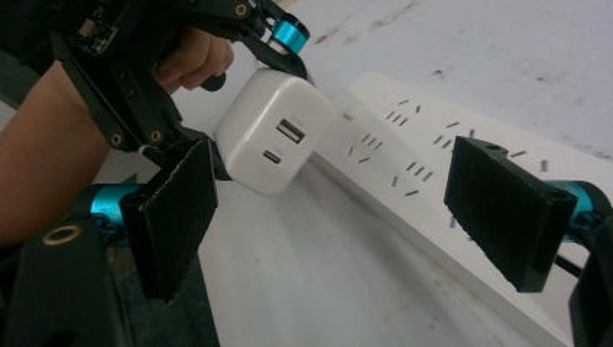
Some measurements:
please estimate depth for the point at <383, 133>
21.9 cm

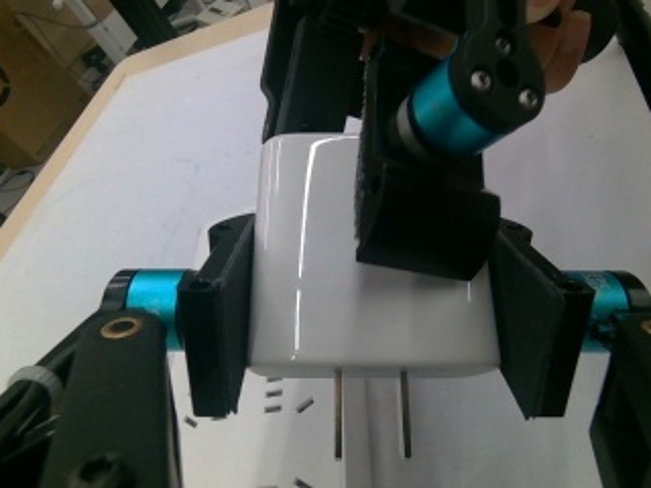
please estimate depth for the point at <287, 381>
18.3 cm

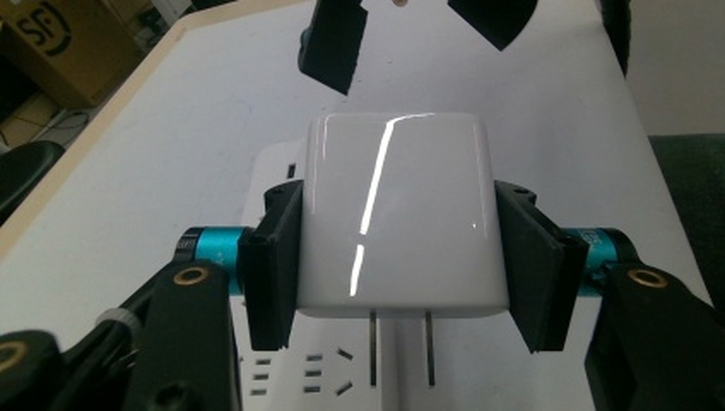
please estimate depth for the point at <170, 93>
43.2 cm

